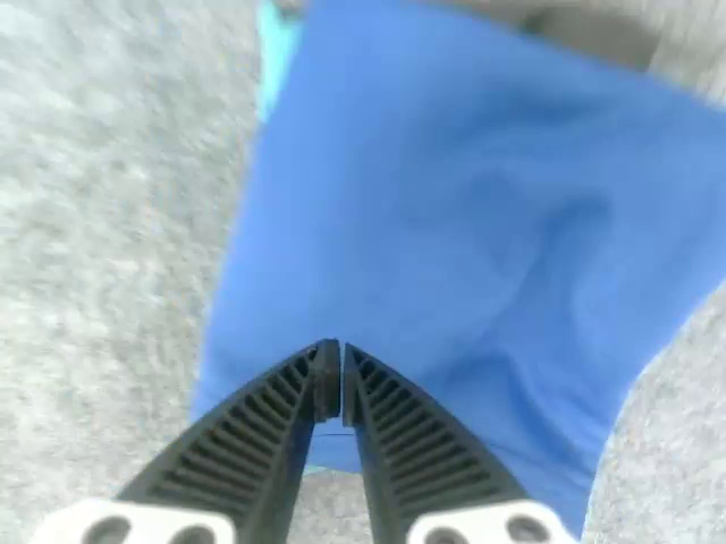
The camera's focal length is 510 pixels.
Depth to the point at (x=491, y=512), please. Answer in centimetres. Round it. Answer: Approximately 8 centimetres.
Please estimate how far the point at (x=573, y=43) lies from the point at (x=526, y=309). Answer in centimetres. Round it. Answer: Approximately 11 centimetres.
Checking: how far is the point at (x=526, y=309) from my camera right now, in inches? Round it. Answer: Approximately 8 inches.
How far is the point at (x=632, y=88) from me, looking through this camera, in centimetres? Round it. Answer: Approximately 20 centimetres.
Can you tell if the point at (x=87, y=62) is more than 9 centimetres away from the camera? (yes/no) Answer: Yes.
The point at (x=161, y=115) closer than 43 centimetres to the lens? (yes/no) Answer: Yes.
